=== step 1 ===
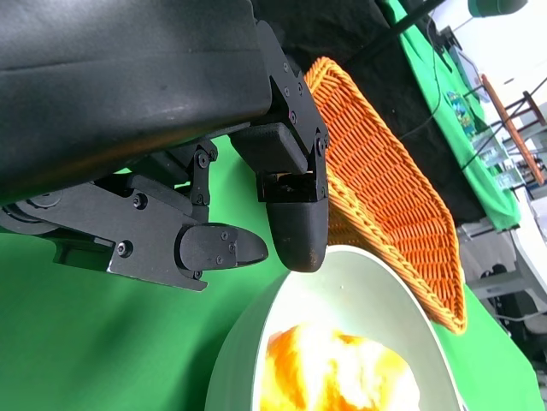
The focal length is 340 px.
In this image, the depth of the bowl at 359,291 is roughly 26.9 cm.
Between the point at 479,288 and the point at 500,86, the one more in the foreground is the point at 479,288.
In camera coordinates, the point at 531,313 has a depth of 158.5 cm.
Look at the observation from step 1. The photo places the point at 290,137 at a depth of 11.6 cm.
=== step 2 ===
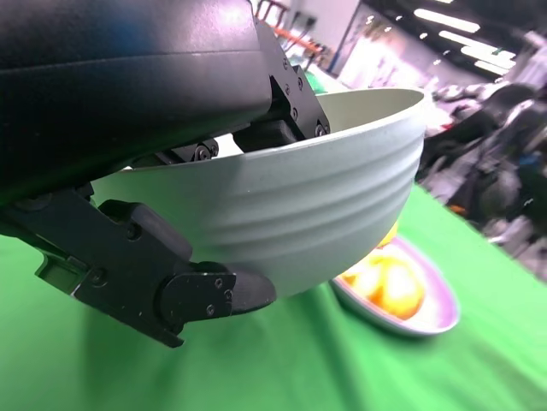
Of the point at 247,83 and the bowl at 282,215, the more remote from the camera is the bowl at 282,215.
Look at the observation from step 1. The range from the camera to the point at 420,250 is 44.6 cm.
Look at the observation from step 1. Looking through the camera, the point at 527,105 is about 103.5 cm away.
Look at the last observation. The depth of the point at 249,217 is 9.3 cm.
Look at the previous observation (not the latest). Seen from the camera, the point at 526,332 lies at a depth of 164.7 cm.
